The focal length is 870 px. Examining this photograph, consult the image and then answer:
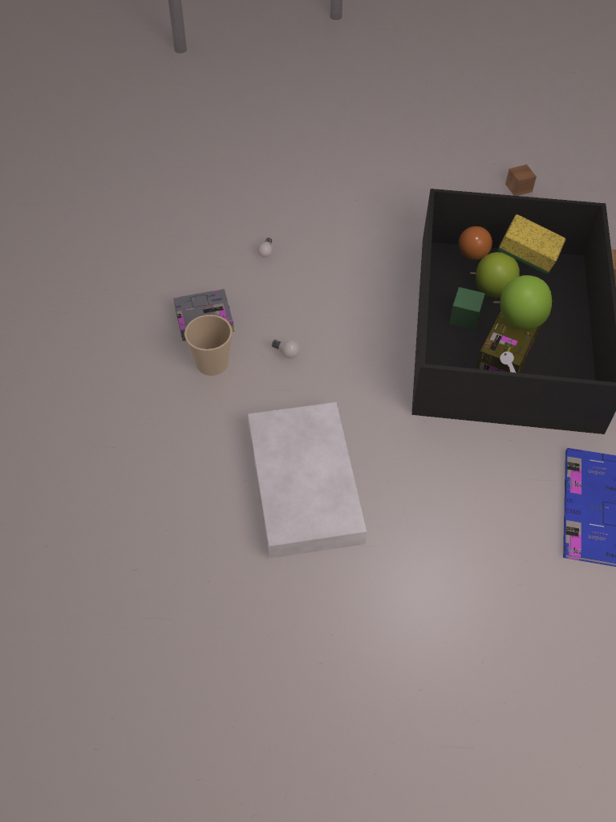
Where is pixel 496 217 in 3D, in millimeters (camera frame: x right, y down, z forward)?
(332, -341, 1540)

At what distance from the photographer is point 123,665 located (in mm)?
1140

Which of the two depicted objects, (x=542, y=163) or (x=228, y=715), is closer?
(x=228, y=715)

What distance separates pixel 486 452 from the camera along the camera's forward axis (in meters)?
1.34

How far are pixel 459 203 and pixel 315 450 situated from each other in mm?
543

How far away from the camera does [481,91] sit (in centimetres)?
188.5

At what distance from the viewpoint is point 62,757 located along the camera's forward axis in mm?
1072

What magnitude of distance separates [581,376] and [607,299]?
12.8 cm

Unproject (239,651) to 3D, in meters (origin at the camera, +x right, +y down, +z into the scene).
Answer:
(-0.090, 0.317, 1.152)

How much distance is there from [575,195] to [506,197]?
25.9 centimetres

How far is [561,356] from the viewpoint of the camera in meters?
1.45

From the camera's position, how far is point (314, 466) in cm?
127.7

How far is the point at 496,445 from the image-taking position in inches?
53.04

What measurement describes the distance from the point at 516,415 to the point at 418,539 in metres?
0.26

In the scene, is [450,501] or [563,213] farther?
[563,213]

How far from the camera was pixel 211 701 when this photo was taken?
3.654 feet

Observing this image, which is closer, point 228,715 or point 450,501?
point 228,715
